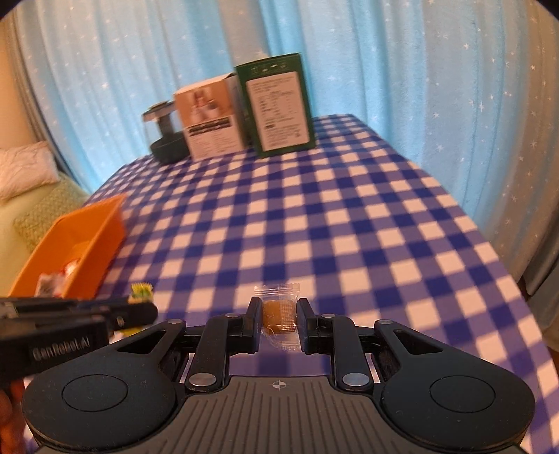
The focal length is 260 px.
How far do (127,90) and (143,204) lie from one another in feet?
2.370

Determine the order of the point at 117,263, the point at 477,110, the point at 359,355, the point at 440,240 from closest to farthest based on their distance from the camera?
the point at 359,355
the point at 440,240
the point at 117,263
the point at 477,110

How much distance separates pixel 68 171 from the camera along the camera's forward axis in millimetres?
1153

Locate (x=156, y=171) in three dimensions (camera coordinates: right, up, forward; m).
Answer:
(-0.331, 0.190, 0.633)

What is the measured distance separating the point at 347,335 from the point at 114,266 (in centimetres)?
39.7

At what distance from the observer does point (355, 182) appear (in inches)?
15.54

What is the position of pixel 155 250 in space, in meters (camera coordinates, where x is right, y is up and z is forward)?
(-0.187, -0.014, 0.365)

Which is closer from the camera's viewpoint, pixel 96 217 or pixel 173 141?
pixel 96 217

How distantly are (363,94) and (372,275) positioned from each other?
659 millimetres

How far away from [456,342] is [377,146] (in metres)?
0.407

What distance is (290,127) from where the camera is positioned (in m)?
0.487

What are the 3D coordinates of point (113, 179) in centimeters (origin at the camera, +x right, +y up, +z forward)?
(-52.6, 19.7, 69.3)

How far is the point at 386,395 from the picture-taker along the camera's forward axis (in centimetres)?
4.9

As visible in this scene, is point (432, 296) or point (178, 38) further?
point (178, 38)

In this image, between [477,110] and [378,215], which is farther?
[477,110]

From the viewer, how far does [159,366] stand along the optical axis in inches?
2.35

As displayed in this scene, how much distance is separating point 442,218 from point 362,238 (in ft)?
0.392

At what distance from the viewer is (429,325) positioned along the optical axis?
199 millimetres

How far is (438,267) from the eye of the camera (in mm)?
244

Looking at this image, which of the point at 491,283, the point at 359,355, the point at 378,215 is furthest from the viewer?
the point at 378,215

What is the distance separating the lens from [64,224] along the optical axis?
41.0 cm

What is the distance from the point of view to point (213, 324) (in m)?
0.086

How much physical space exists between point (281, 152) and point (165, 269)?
33.2cm
